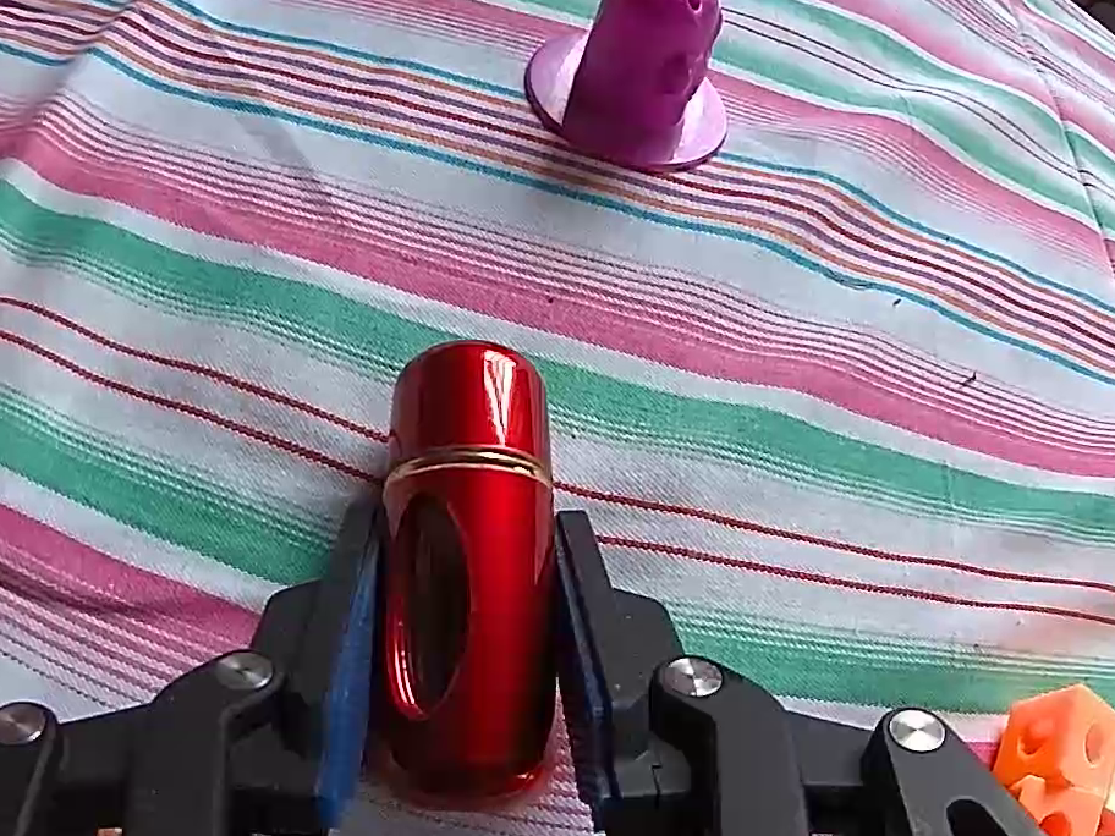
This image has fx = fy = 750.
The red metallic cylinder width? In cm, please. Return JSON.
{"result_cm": 2.4}
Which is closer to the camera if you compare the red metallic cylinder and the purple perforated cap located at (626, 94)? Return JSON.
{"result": "red metallic cylinder"}
